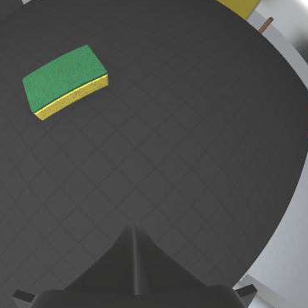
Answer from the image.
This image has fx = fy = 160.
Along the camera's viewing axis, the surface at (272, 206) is 24.4 cm out.
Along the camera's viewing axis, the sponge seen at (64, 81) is 18.3 cm out.
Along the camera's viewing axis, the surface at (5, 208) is 16.1 cm out.
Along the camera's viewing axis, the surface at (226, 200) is 22.6 cm out.
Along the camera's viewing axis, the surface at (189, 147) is 23.0 cm out.
